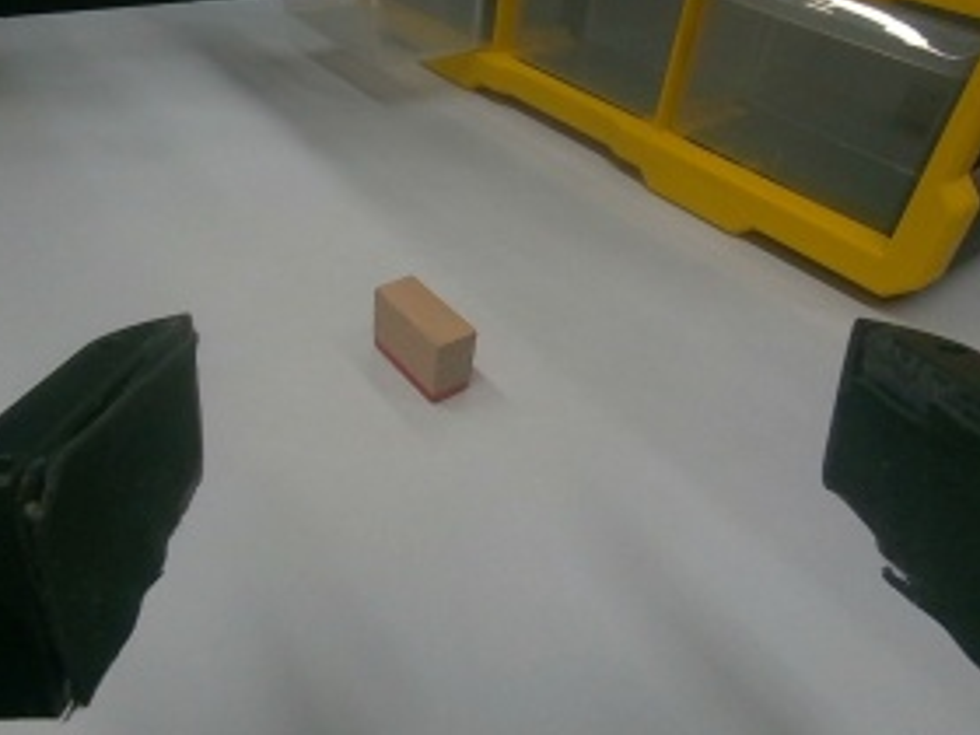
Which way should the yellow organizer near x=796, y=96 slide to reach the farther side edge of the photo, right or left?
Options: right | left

left

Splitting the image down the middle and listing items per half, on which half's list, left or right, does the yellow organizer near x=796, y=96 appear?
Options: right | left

right

